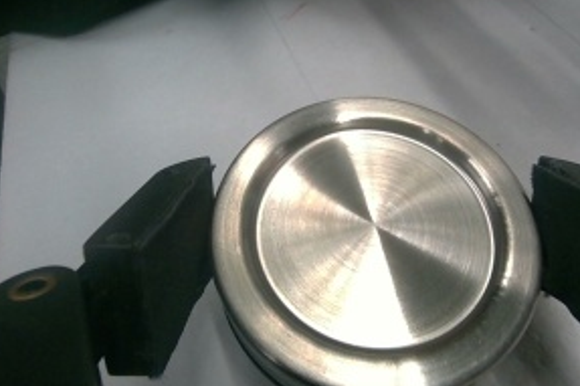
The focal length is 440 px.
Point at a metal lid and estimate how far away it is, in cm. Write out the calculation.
Pixel: (376, 243)
Endpoints: (215, 249), (538, 249)
Apparent span = 538 - 215 = 323 px
Real span ~ 5.9 cm
Depth = focal length * real span / apparent span = 440 * 5.9 / 323 = 8.0 cm
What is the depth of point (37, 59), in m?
0.18
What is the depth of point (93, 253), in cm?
6.1
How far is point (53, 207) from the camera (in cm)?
13.6
